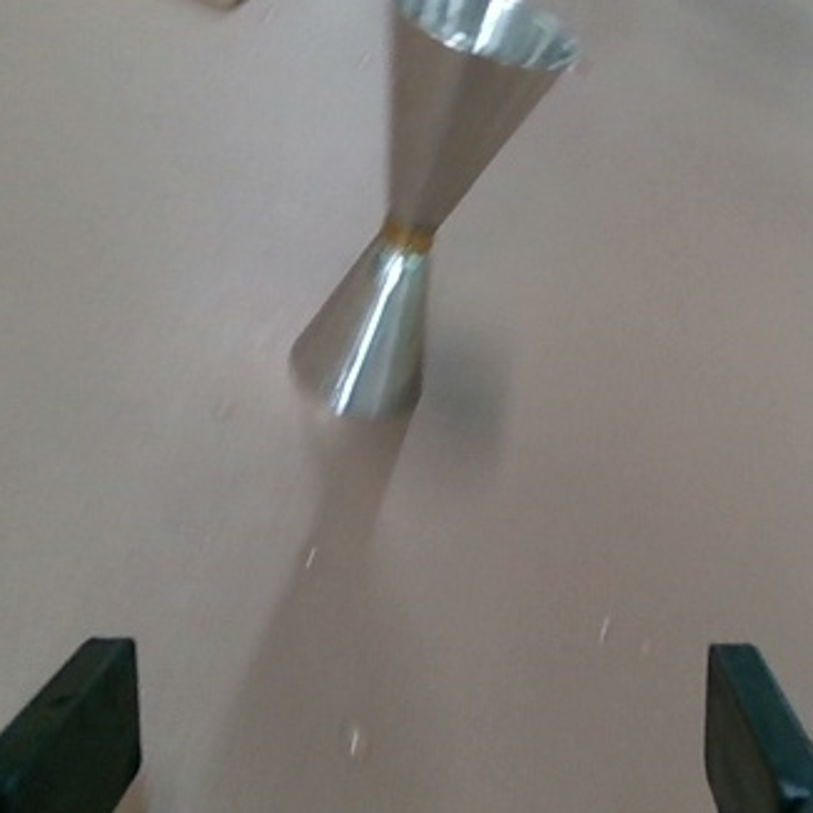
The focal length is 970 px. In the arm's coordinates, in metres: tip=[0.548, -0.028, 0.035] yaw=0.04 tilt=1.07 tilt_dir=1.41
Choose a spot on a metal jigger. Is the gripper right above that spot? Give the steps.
Metal jigger: pixel (475, 61)
Going straight down, the gripper lands at: (364, 786)
Error right in the image ≈ -0.012 m (measured in the arm's xy plane; from this camera angle, the point appears right of the landing spot)
Error up in the image ≈ 0.104 m
Image right, in the arm's axes = (cos(yaw), sin(yaw)) = (cos(0.04), sin(0.04)) = (0.999, 0.040)
Image up, in the arm's axes = (-sin(yaw), cos(yaw)) = (-0.040, 0.999)
Move = error right × image right + error up × image up = -0.012 × (0.999, 0.040) + 0.104 × (-0.040, 0.999) = (-0.016, 0.103) m
Target = tip + move = (0.548, -0.028) + (-0.016, 0.103) = (0.532, 0.075) m
Distance to move = √((-0.016)² + 0.103²) = 0.104 m
Lined up (within 0.02 m)? 0.104 ≥ 0.02, so no
